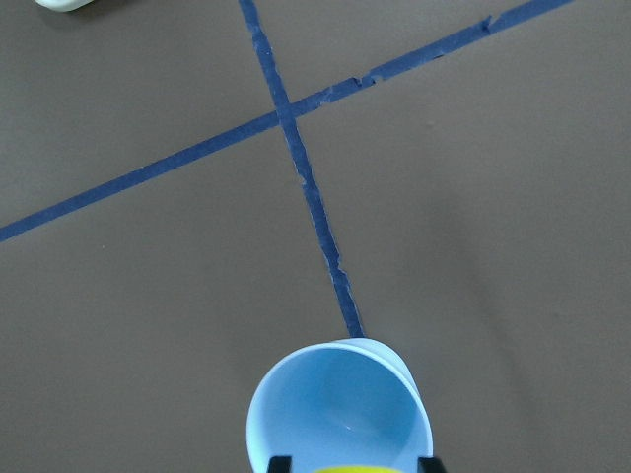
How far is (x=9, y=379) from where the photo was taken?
322 millimetres

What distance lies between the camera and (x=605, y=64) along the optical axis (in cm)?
24.8

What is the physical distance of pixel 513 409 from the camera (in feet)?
0.810

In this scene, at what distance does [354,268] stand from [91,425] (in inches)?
8.16

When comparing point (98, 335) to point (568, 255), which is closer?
point (568, 255)

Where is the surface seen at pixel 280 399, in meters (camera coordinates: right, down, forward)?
(-0.017, 0.079, 0.220)

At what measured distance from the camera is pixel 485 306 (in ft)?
0.833

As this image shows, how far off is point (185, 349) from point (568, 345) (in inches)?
8.84

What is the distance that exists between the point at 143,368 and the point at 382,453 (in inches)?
6.35

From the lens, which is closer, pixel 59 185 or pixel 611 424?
pixel 611 424

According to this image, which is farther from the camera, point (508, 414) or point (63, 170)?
point (63, 170)

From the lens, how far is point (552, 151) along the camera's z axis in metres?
0.251

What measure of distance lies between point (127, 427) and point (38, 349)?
0.283 feet

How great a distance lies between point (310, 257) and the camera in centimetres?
27.8

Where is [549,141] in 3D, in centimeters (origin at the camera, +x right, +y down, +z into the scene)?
(12.9, -5.2, 25.2)

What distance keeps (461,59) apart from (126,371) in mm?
288

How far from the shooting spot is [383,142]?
0.273 metres

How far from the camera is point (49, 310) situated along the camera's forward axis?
0.318 metres

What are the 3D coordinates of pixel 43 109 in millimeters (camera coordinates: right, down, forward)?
(-199, -91, 331)

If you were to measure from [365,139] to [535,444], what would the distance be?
0.638 ft

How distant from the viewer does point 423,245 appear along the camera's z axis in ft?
0.864
